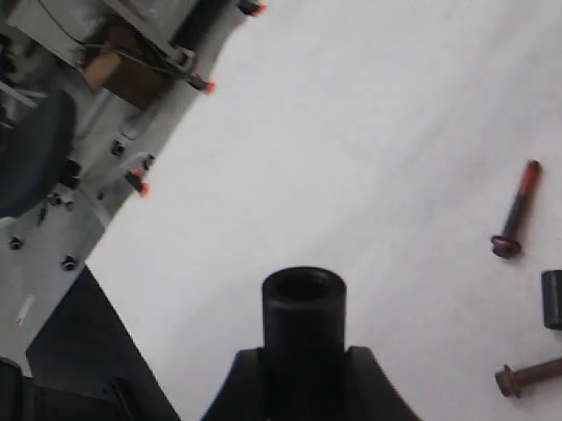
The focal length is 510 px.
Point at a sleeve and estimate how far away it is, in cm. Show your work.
Location: (303, 313)
Edges: (263, 352), (345, 352)
Span in the image = 345 - 263 = 82 px
Actual span: about 1.7 cm
Depth = focal length * actual span / span in the image = 510 * 1.7 / 82 = 10.6 cm
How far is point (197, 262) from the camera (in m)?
0.550
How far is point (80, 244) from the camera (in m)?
2.341
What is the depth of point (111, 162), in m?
2.548
